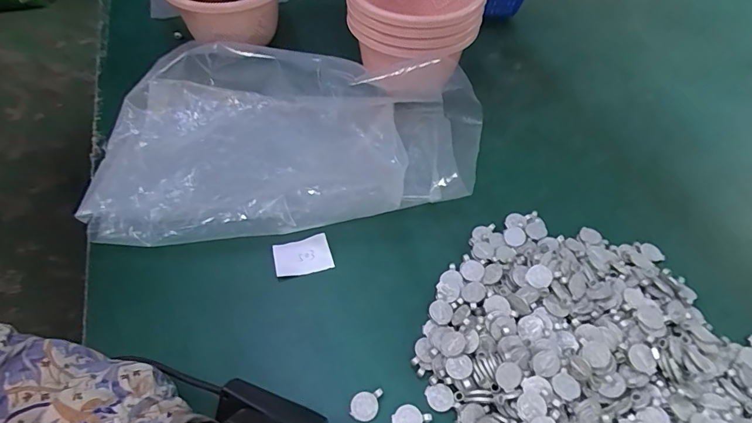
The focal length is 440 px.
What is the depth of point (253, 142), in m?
0.418
